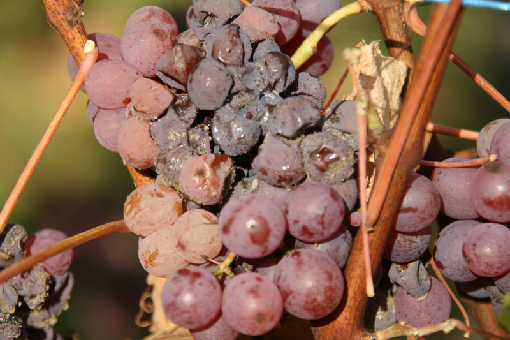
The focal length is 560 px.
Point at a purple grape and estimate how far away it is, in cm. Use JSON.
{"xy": [309, 283], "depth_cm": 11.9}
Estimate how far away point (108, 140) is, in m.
0.148
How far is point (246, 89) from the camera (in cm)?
13.3
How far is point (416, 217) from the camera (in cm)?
12.7
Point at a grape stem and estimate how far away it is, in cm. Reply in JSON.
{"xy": [460, 163], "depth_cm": 14.0}
